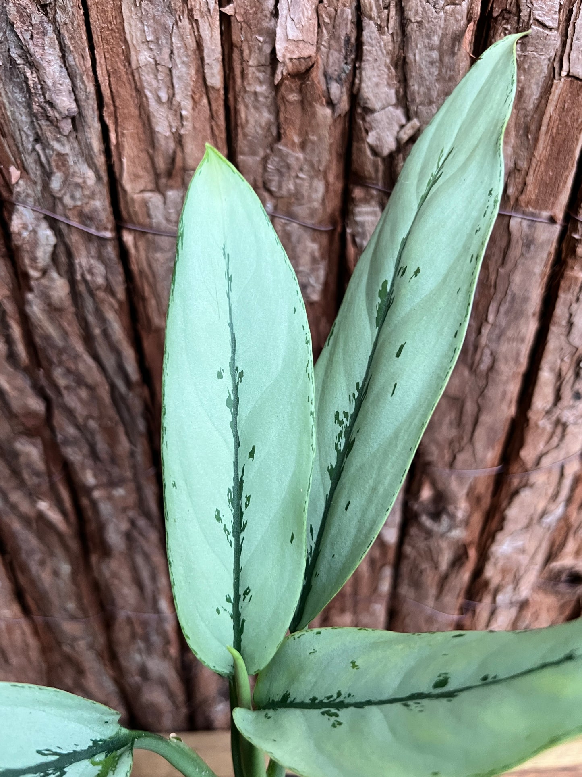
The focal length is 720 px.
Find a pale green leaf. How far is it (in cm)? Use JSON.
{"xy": [403, 324], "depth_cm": 17.5}
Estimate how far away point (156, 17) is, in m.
0.208
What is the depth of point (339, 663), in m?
0.158
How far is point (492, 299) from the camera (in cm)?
25.6
